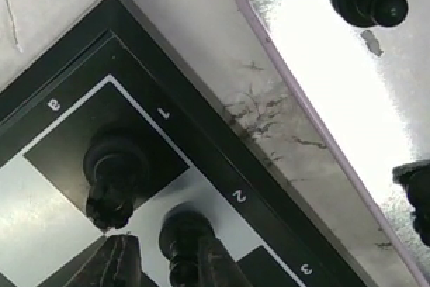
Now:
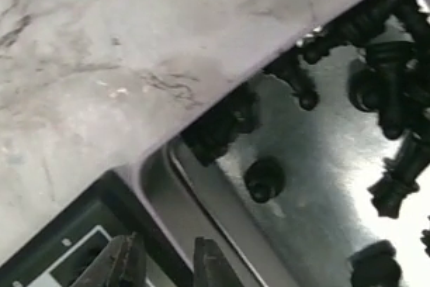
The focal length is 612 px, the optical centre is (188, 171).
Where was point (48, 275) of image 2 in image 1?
[23, 158]
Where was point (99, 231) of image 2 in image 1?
[109, 85]
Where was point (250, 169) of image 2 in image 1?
out of view
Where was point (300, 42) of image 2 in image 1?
out of view
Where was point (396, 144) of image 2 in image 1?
out of view
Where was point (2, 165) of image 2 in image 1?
out of view
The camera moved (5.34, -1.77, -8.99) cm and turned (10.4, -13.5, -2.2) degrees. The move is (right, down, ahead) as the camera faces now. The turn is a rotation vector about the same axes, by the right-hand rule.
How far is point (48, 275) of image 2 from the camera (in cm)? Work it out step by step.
Same point in image 1: (23, 158)
Lens distortion: small
With the camera's turn undone = (23, 158) rotated by (-10.4, 13.5, 2.2) degrees = (169, 265)
Parallax in x = 169 - 48 = 121 px
Pixels from centre = 169 - 188 = -19 px
Depth = (focal length * move right - pixels from centre * move ahead) / parallax = (612 * 5.34 - (-19) * (-8.99)) / 121 = (3268.08 - 170.81) / 121 = 3097.27 / 121 = 25.6 cm
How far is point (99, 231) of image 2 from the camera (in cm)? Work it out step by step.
Same point in image 1: (109, 85)
Lens distortion: small
With the camera's turn undone = (109, 85) rotated by (-10.4, 13.5, 2.2) degrees = (256, 197)
Parallax in x = 256 - 99 = 157 px
Pixels from centre = 256 - 188 = 68 px
Depth = (focal length * move right - pixels from centre * move ahead) / parallax = (612 * 5.34 - 68 * (-8.99)) / 157 = (3268.08 - (-611.32)) / 157 = 3879.4 / 157 = 24.7 cm
